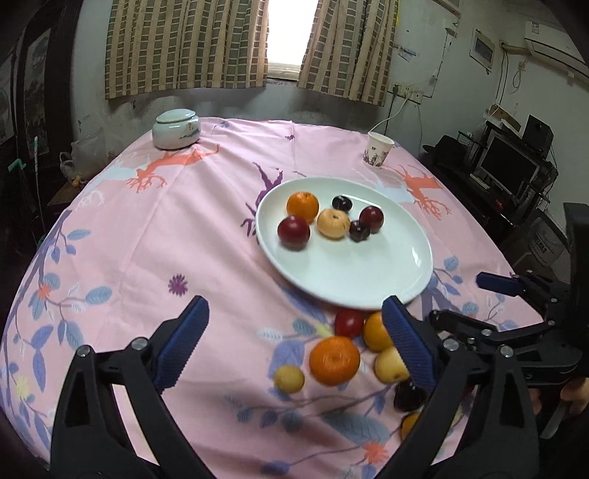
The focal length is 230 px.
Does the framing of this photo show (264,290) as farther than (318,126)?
No

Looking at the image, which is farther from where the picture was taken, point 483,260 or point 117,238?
point 483,260

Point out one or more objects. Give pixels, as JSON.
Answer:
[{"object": "bright window", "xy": [285, 33]}]

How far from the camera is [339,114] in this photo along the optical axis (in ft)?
3.682

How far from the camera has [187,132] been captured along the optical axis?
0.474m

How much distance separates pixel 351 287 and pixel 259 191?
230mm

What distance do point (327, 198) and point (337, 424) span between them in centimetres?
32.8

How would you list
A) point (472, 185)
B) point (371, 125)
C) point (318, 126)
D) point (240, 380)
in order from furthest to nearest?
point (371, 125), point (472, 185), point (318, 126), point (240, 380)

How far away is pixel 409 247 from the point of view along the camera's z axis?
1.048 feet

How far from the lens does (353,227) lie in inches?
12.22

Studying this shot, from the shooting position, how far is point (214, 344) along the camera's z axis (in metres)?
0.187

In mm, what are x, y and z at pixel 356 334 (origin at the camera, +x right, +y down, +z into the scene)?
(61, 98, 201)

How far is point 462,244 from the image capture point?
352 millimetres

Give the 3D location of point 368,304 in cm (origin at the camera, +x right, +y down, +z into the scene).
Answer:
(7.3, 7.0, 20.9)

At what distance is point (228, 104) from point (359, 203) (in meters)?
1.011

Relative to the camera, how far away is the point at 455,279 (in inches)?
11.55

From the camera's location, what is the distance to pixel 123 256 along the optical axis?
0.772ft

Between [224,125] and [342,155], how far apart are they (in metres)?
0.380
